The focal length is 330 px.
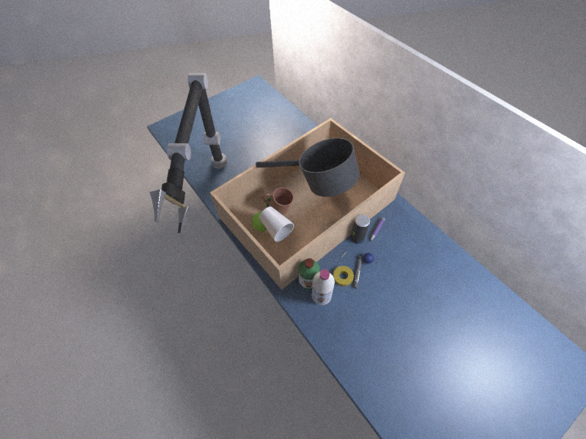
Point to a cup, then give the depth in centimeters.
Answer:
[276,224], 114.8 centimeters

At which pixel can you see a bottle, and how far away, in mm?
(308, 273), 1072 mm

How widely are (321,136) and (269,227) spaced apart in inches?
20.13

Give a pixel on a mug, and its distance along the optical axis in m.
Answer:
(281, 198), 1.348 m

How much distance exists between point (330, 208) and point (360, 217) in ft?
0.675

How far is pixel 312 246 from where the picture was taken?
1083mm

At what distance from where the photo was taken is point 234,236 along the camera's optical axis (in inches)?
50.83

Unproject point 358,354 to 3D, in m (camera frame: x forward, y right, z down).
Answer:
(1.049, 0.208, 0.429)

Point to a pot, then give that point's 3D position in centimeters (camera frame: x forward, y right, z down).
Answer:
(324,161), at (130.2, 12.5, -22.9)

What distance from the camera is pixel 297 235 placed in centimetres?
128.3

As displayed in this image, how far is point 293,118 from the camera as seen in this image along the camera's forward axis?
5.404 ft

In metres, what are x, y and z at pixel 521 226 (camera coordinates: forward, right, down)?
(1.120, 0.774, 0.024)

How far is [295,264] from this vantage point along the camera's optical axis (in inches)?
42.98

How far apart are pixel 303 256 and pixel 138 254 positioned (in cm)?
134.4

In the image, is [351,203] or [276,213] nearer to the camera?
[276,213]

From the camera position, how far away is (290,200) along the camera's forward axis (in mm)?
1307

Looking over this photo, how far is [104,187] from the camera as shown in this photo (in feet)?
7.555

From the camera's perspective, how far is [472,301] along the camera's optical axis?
113.3cm

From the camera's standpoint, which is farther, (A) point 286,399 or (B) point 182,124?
(A) point 286,399

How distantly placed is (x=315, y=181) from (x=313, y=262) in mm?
286

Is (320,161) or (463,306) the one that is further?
(320,161)
